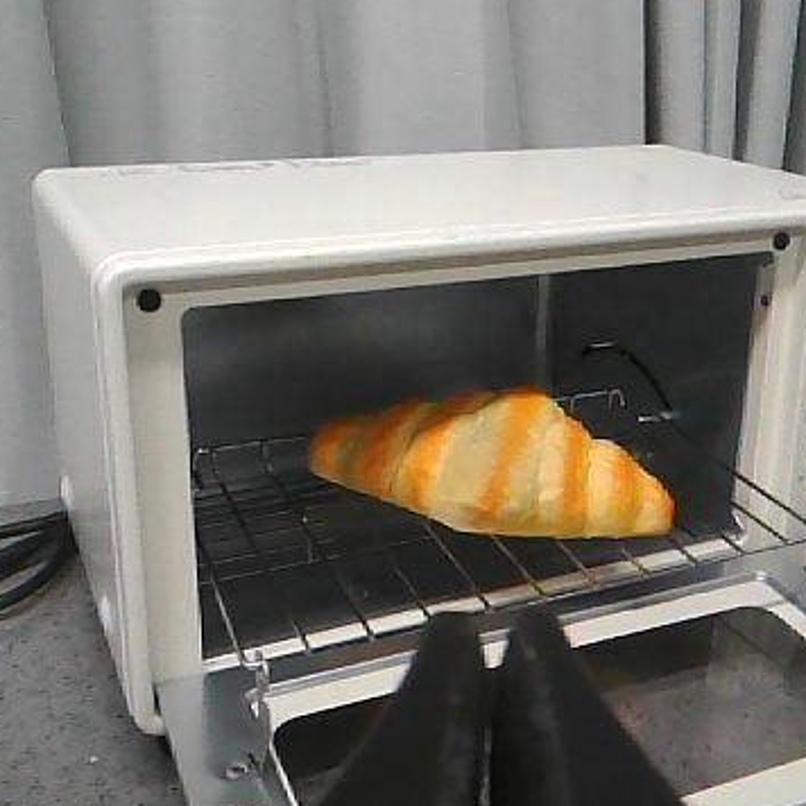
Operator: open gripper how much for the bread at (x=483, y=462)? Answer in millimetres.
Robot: Maybe 59 millimetres.
